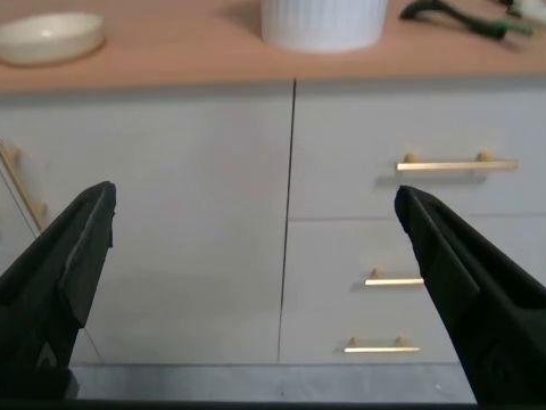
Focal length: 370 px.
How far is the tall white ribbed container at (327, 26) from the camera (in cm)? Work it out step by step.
Real span ≈ 12.8 cm
Opposite edges: (263, 26), (383, 26)
Apparent span = 383 − 263 = 120 px
Distance = focal length × real span ÷ apparent span = 370 × 12.8 ÷ 120 = 39.5 cm
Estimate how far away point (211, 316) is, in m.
0.72
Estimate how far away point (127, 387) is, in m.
0.86
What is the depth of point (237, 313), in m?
0.71
